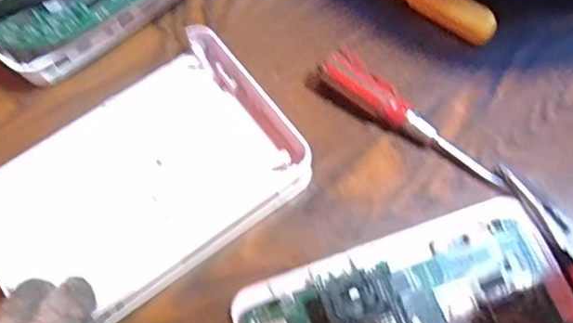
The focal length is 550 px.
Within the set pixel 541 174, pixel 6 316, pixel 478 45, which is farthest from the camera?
pixel 478 45

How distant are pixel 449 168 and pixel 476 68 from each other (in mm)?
75

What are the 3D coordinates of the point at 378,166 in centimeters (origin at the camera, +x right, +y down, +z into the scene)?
(5.6, 0.3, 33.7)

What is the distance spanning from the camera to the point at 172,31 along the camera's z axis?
376 mm

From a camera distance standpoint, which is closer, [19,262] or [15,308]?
[15,308]

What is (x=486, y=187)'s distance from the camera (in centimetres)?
33.0

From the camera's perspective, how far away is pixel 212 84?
0.359 meters

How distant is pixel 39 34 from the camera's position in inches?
12.84

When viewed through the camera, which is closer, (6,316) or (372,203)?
(6,316)

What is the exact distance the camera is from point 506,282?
29.7 centimetres

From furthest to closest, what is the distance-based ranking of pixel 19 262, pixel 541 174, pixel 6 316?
pixel 541 174 > pixel 19 262 > pixel 6 316

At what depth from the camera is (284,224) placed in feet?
1.061

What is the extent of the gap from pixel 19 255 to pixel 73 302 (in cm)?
5.7

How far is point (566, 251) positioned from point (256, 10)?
0.246 meters

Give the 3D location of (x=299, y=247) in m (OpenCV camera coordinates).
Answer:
(0.008, 0.050, 0.319)

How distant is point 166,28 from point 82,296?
0.190m

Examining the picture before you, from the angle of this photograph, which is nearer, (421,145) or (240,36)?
(421,145)

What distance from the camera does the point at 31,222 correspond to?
1.019 ft

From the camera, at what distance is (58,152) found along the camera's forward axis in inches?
13.31

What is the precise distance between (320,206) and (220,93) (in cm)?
10.0

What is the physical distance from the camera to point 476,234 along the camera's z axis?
0.307 metres

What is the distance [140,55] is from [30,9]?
72mm

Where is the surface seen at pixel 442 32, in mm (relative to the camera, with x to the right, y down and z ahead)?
(105, -87, 372)
